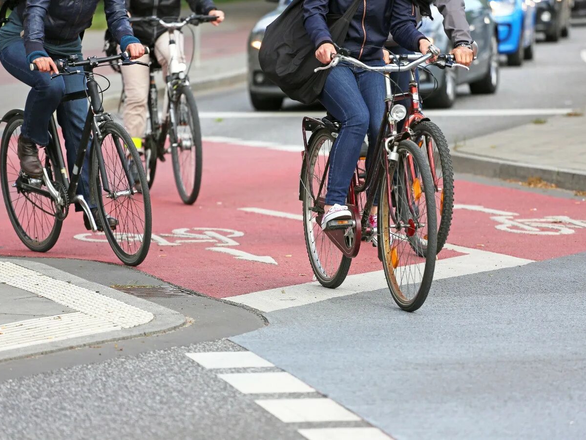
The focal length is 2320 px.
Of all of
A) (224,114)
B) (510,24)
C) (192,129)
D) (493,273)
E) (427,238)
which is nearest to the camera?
(427,238)

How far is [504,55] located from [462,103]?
418 inches

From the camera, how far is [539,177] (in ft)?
65.6

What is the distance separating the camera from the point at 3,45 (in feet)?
45.1

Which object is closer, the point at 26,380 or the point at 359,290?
the point at 26,380

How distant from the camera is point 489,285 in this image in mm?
12144

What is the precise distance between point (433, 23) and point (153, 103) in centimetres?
901

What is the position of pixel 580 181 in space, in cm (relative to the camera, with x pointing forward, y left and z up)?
(1927, -239, 32)

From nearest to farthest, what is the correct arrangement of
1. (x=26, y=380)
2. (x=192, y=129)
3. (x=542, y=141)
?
1. (x=26, y=380)
2. (x=192, y=129)
3. (x=542, y=141)

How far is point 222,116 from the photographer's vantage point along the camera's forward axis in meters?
30.6

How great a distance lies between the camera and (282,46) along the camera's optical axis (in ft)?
38.4

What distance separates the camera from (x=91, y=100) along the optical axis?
13.3m

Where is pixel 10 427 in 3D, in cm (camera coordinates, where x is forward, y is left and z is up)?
(781, 95, -70)

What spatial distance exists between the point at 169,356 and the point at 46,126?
4755mm

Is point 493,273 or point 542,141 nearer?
point 493,273

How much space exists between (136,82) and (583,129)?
7.31 meters

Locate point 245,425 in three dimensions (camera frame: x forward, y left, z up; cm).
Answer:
(778, 16, -69)

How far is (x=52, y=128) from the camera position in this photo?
14178 mm

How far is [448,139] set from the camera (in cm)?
2493

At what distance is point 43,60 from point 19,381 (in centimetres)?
402

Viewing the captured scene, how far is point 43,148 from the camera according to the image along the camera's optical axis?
14.4 meters

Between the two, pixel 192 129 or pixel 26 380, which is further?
pixel 192 129

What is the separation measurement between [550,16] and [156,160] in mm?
36572
